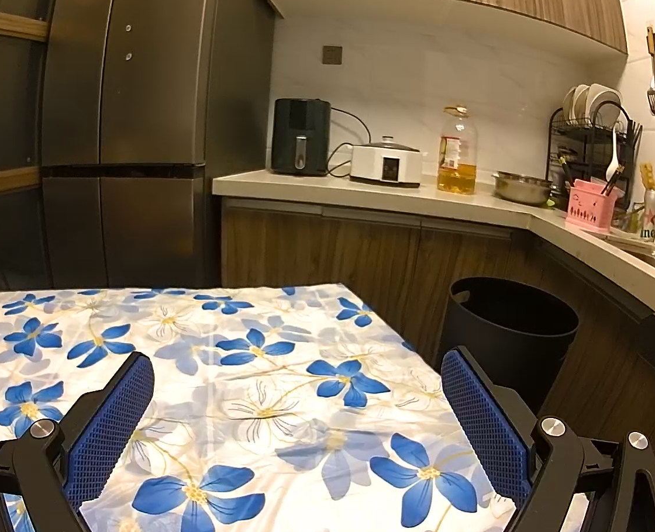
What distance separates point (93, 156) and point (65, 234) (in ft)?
1.08

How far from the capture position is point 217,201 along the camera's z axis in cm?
107.1

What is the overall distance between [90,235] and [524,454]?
127.2 cm

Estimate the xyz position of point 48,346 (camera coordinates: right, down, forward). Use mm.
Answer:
(-361, 110, 352)

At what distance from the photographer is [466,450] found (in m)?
0.30

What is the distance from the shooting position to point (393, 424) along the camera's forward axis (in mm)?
337

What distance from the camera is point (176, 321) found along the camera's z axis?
48.2 cm

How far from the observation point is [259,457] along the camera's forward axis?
0.914 feet

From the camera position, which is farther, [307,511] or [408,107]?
[408,107]

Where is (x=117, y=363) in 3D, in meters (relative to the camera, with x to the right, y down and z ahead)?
(-0.249, 0.119, 0.363)

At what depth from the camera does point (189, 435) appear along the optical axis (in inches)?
11.27

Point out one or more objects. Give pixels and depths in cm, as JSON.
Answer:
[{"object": "flowered cloth", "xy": [197, 386], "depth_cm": 35.6}]

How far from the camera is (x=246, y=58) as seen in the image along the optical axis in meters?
1.11

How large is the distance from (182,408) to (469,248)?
3.018 ft

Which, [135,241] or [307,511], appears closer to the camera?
[307,511]

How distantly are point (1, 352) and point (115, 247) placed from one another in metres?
0.77

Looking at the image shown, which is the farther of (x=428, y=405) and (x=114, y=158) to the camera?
(x=114, y=158)

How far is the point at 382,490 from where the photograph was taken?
263mm
